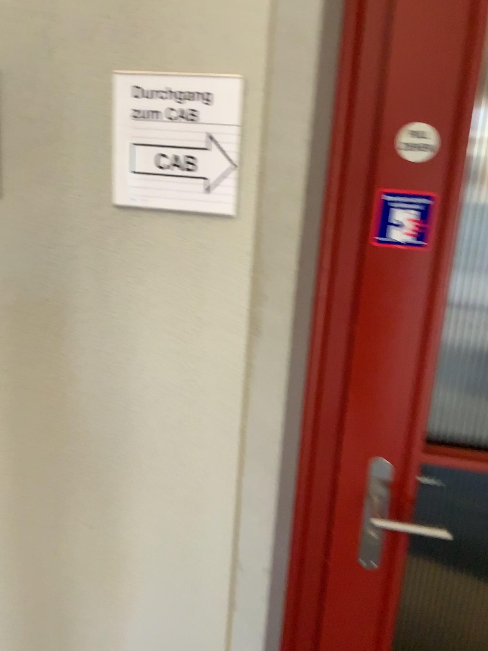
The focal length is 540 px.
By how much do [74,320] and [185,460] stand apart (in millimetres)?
334

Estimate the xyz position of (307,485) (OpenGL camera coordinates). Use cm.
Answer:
(12, -32, -103)

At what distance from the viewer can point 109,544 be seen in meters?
1.10

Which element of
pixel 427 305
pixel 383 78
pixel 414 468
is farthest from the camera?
pixel 414 468

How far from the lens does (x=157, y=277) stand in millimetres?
942

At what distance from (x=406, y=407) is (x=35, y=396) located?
700 millimetres

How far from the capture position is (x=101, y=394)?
1022 mm

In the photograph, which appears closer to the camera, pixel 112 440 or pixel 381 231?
pixel 381 231

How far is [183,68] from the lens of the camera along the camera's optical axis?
2.79 ft

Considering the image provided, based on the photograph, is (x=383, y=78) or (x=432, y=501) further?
(x=432, y=501)

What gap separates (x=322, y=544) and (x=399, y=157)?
2.42ft

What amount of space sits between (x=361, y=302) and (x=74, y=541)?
0.76 m

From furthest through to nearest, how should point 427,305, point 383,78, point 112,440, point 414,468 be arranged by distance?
point 112,440, point 414,468, point 427,305, point 383,78

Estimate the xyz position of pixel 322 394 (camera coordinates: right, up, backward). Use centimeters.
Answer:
(15, -14, -102)

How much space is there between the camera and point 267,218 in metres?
0.85

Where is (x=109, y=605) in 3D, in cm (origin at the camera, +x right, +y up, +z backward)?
(-28, -60, -114)

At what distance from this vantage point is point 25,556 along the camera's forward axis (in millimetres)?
1154

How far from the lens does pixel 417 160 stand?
858 millimetres

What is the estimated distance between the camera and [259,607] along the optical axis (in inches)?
39.8

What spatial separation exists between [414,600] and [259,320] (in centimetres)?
59

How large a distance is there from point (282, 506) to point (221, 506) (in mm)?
116

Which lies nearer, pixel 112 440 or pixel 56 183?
pixel 56 183

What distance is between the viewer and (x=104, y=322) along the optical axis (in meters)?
0.99
